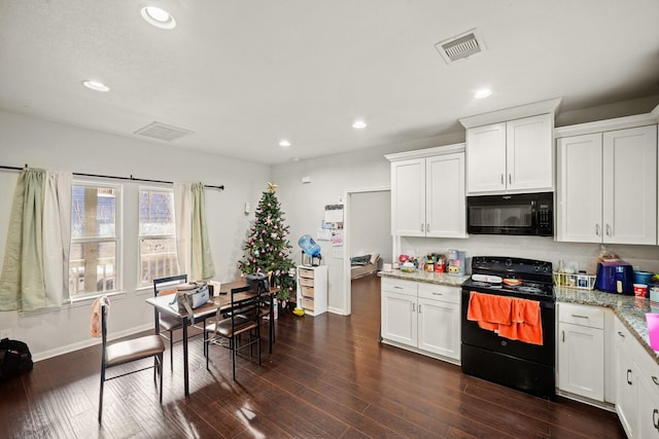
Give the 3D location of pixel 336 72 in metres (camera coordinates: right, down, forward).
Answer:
(0.05, -1.17, 2.25)

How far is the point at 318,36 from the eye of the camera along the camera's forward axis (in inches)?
71.6

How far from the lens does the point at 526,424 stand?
2.22 metres

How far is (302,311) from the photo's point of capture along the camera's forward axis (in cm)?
483

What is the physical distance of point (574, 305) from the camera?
8.10 feet

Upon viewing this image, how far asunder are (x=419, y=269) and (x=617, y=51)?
9.14 feet

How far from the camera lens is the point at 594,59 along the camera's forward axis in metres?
2.05

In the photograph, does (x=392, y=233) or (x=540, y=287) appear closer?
(x=540, y=287)

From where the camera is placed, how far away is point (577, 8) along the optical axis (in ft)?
5.15

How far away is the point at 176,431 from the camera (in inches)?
85.1

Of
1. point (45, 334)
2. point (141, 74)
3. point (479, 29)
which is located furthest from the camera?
point (45, 334)

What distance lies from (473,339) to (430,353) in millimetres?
600

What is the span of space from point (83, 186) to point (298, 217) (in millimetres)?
3220

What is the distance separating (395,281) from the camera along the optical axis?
3574 mm

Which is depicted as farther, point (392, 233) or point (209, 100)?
point (392, 233)

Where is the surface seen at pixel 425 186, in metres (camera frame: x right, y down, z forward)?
(1.24, -0.42, 3.62)

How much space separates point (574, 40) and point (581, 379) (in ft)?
8.81

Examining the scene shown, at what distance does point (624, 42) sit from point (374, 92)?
67.1 inches

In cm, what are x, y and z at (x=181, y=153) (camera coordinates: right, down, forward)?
(-239, -107, 456)

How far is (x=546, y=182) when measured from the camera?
280 centimetres

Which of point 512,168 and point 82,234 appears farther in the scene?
point 82,234

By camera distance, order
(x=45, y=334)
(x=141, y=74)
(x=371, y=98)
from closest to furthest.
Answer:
1. (x=141, y=74)
2. (x=371, y=98)
3. (x=45, y=334)

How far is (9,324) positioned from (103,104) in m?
2.64
